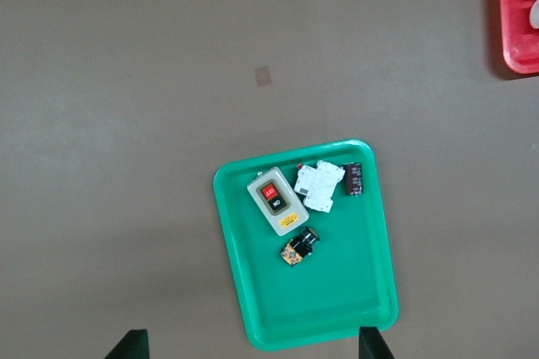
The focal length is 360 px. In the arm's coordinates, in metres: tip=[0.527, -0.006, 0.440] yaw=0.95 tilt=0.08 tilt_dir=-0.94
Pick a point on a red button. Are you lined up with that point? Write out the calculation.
Red button: at (268, 191)
Spot straight below the gripper: (277, 200)
Offset right in the image: about -0.013 m
Offset up in the image: about 0.014 m
Image right, in the arm's axes = (cos(yaw), sin(yaw)) = (cos(0.95), sin(0.95)) = (0.582, 0.813)
Image up, in the arm's axes = (-sin(yaw), cos(yaw)) = (-0.813, 0.582)
Move = offset right * image right + offset up * image up = -0.013 * (0.582, 0.813) + 0.014 * (-0.813, 0.582) = (-0.019, -0.002) m
New position = tip + move = (0.527, -0.006) + (-0.019, -0.002) = (0.508, -0.008) m
Distance to move = sqrt((-0.019)^2 + (-0.002)^2) = 0.019 m
Lined up (within 0.02 m)? 0.019 < 0.02, so yes
